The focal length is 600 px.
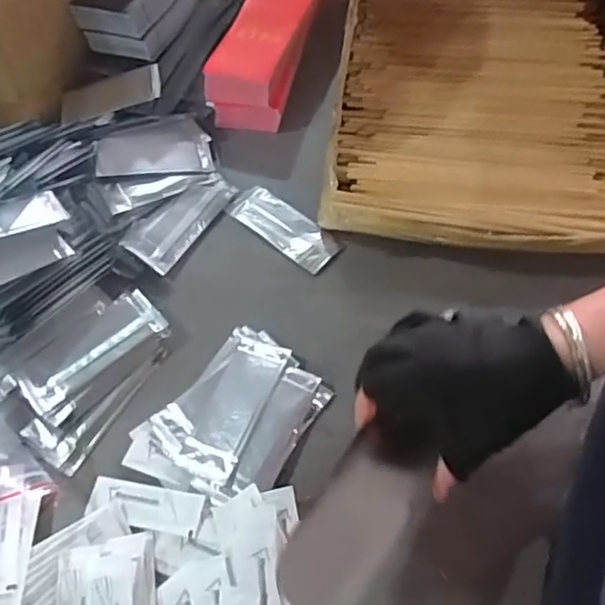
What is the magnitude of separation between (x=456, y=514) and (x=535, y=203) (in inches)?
11.03

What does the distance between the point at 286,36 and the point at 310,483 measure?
49.6 cm

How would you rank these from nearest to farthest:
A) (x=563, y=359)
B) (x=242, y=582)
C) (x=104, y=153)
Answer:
1. (x=563, y=359)
2. (x=242, y=582)
3. (x=104, y=153)

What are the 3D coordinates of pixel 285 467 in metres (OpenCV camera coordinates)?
(-0.013, 0.126, 0.473)

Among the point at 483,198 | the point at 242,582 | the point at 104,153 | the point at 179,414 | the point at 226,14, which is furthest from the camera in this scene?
the point at 226,14

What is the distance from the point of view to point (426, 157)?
0.586 meters

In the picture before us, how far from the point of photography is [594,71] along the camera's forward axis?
0.621m

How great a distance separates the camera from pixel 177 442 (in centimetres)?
48.1

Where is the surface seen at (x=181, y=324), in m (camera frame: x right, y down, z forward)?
(-0.110, 0.020, 0.546)

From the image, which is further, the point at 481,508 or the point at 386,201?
the point at 386,201

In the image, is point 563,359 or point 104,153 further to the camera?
point 104,153

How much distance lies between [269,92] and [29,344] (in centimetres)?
35.3

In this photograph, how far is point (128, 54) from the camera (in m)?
0.656

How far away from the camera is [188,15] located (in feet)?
2.284

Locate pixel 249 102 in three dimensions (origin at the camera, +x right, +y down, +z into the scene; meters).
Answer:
(-0.058, -0.220, 0.651)

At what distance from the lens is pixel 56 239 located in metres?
0.505

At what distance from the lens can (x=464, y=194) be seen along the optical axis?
553mm

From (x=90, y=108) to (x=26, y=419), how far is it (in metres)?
0.373

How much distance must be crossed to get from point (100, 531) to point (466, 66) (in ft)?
1.830

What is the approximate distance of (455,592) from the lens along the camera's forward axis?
43.0 cm

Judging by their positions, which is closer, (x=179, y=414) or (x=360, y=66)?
(x=179, y=414)

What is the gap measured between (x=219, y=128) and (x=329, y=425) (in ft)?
1.223

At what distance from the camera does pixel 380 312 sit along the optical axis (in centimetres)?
54.6
